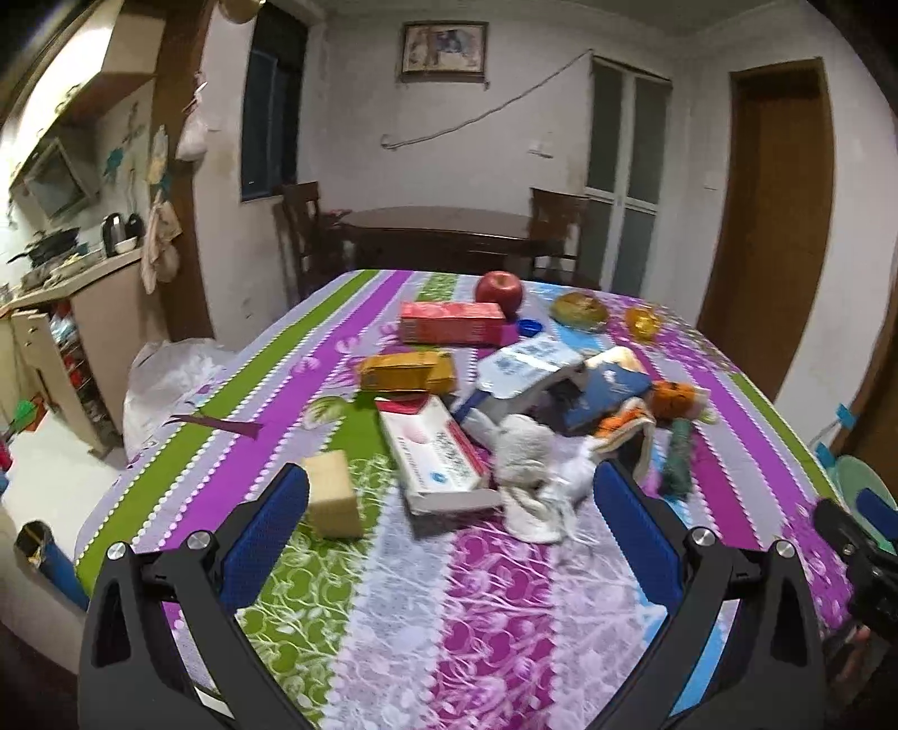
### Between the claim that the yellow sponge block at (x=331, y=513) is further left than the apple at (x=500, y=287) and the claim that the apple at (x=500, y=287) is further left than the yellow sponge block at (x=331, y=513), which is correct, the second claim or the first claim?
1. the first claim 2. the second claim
1

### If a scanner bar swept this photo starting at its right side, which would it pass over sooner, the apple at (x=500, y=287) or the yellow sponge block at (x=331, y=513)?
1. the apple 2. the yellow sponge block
1

